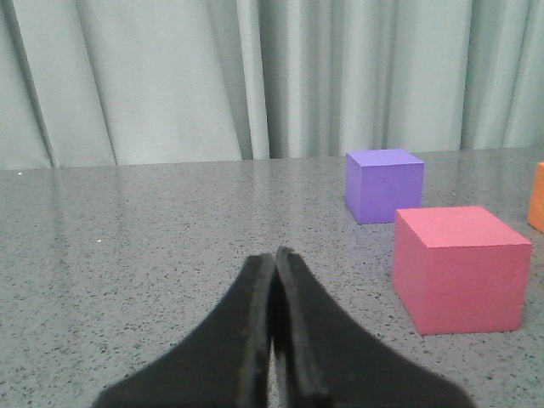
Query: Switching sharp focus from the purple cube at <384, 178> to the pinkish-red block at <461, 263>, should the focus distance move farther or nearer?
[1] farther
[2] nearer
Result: [2] nearer
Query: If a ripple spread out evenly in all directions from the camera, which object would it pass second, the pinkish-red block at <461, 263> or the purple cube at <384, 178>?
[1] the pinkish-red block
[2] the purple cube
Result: [2] the purple cube
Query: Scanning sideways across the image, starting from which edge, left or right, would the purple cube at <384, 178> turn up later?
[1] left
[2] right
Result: [1] left
